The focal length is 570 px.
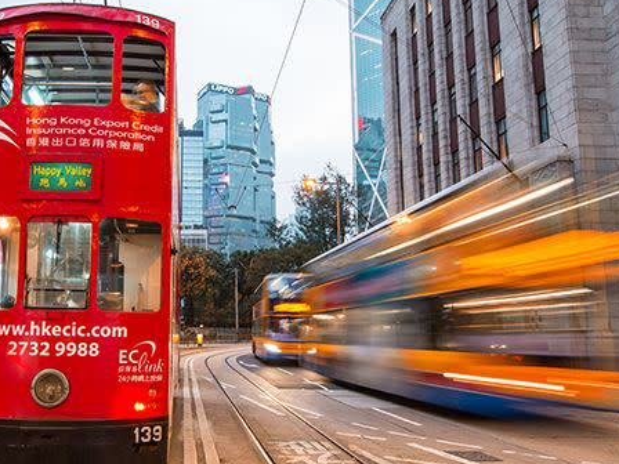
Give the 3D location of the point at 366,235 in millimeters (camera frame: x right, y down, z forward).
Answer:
(1421, 125, 14231)

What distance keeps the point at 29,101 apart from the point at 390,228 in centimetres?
837

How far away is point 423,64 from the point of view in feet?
110

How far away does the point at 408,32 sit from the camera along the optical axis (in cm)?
3615

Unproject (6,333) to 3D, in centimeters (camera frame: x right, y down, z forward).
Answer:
(-295, 100, 544)

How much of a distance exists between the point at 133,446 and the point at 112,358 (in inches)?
34.6

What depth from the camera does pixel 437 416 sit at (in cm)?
1208

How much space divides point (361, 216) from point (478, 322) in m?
45.1

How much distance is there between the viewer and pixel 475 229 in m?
9.62

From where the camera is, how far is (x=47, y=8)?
21.1 feet

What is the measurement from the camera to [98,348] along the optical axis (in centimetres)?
548

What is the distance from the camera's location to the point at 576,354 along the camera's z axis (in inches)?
323

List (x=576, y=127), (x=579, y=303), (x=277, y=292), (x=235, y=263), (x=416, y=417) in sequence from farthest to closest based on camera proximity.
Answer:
(x=235, y=263) > (x=277, y=292) > (x=576, y=127) > (x=416, y=417) > (x=579, y=303)

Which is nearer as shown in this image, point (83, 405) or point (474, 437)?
point (83, 405)

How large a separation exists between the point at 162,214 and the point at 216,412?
747 cm

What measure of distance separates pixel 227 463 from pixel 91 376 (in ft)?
8.72

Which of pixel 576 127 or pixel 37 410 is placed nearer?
pixel 37 410

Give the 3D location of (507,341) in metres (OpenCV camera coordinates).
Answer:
(3.11, 1.74, 8.84)

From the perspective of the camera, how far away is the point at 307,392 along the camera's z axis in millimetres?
16556

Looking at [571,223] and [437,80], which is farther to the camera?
[437,80]

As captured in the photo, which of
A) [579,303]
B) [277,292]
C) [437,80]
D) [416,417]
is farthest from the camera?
[437,80]

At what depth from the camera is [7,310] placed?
5.52 m

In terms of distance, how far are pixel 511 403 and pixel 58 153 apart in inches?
294
